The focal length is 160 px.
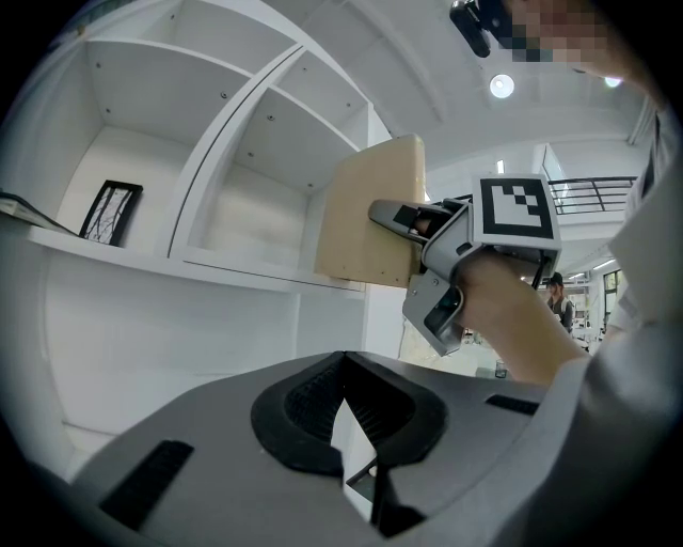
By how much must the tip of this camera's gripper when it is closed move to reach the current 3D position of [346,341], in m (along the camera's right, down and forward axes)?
(-0.001, 0.087, 0.203)

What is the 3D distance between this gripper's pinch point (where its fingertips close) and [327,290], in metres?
0.131

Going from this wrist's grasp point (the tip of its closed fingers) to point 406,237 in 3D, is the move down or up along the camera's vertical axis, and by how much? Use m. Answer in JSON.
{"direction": "up", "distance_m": 0.091}

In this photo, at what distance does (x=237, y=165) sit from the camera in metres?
0.337

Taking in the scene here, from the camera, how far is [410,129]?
10.143 feet

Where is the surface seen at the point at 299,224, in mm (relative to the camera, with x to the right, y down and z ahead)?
(-132, -146, 472)

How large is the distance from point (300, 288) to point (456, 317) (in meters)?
0.174

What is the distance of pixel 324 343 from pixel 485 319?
325 mm

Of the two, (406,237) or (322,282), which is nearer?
(406,237)

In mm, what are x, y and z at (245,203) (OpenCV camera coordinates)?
(-250, -179, 362)

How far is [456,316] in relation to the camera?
0.119 metres

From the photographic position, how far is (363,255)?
0.675ft

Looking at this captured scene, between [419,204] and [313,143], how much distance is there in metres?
0.300

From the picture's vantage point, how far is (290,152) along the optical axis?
317 millimetres

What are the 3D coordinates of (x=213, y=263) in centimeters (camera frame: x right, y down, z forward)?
(-12.7, -0.9, 13.4)

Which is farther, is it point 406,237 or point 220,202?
point 220,202

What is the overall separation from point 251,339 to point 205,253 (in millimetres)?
312

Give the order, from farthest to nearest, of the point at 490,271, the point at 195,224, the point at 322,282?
the point at 322,282 → the point at 195,224 → the point at 490,271

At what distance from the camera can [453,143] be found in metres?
2.973

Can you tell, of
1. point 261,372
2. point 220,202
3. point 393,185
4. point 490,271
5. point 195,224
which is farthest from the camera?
point 220,202

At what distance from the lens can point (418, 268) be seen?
0.163m

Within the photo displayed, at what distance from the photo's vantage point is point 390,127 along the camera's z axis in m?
3.183

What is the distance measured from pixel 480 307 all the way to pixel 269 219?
0.467m

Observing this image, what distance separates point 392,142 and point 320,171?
241 millimetres

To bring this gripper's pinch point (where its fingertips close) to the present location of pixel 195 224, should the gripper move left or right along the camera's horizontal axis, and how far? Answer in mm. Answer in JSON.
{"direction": "left", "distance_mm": 171}

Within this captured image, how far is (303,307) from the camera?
17.37 inches

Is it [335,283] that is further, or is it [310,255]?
[310,255]
